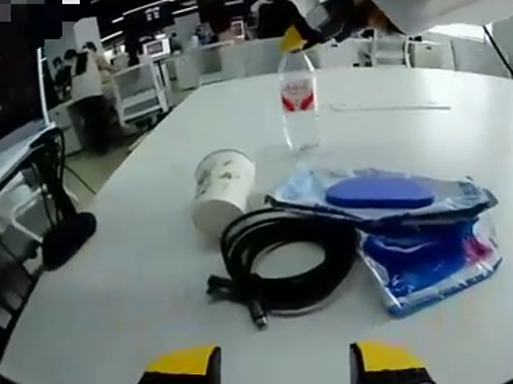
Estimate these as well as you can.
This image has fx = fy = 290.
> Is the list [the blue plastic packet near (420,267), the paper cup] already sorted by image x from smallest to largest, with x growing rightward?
no
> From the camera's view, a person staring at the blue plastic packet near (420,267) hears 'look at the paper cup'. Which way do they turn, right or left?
left
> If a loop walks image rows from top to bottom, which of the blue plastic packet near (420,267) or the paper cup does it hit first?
the paper cup
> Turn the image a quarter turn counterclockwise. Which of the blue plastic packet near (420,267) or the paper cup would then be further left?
the paper cup
